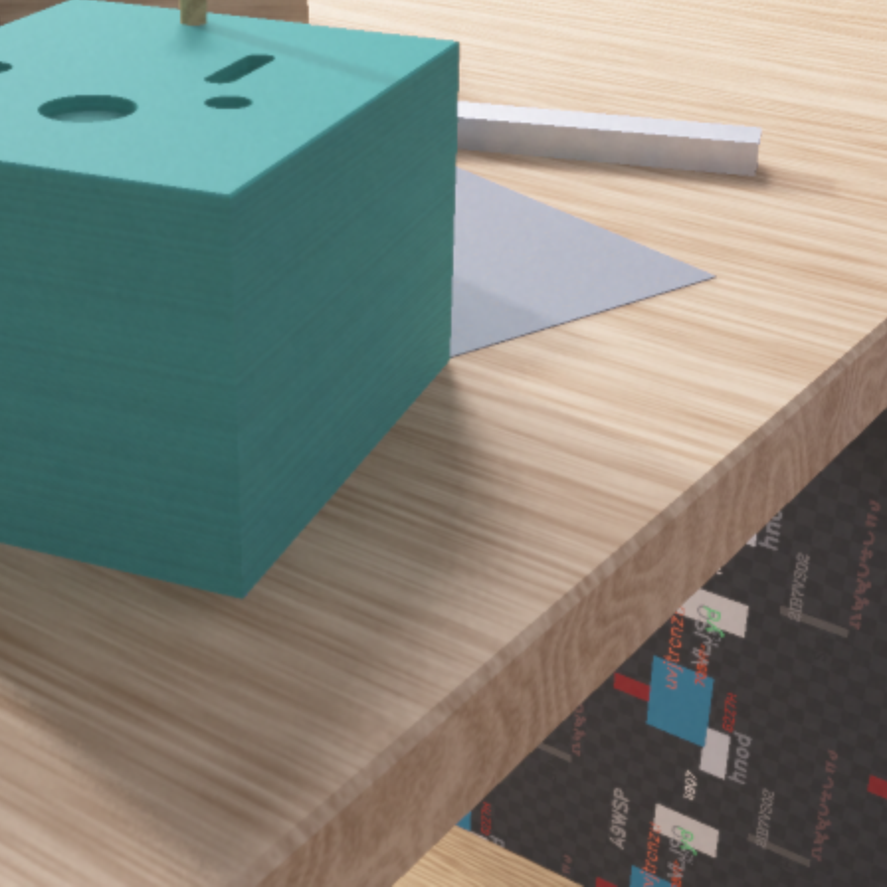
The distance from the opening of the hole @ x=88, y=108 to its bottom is 0.3 centimetres.
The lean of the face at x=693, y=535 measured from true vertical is 0 degrees.
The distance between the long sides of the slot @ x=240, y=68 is 0.7 centimetres.
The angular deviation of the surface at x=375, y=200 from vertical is 0 degrees.
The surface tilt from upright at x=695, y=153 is 0 degrees.
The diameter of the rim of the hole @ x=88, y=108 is 1.8 centimetres.
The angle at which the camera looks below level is 28 degrees.
